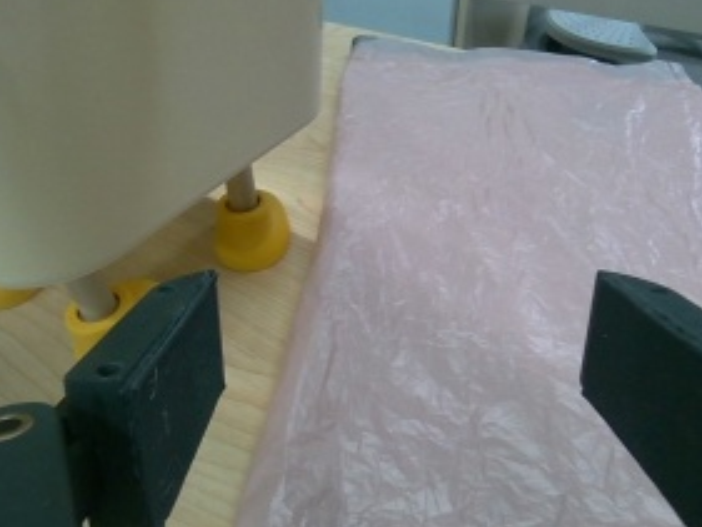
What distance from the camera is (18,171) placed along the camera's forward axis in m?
0.128

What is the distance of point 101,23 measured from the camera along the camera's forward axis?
12.3 cm

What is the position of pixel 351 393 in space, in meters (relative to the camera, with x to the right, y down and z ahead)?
(0.000, 0.048, 0.202)

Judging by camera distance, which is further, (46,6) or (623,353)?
(46,6)

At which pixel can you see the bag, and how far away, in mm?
(525, 280), 244 mm

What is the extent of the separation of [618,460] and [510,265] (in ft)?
0.319

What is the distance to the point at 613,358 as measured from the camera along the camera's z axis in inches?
3.57

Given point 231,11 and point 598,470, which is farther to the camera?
point 598,470

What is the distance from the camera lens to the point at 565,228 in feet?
0.891

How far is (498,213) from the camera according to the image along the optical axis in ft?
0.919

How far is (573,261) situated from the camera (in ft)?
0.835

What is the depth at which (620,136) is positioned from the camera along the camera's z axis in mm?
331

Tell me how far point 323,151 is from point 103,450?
0.922ft

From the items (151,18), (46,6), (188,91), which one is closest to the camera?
(46,6)

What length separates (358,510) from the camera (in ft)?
0.557

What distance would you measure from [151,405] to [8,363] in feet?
0.604

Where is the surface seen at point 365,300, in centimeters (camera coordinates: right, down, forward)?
(0.7, 1.6, 23.5)

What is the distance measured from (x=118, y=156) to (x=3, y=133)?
2.6cm
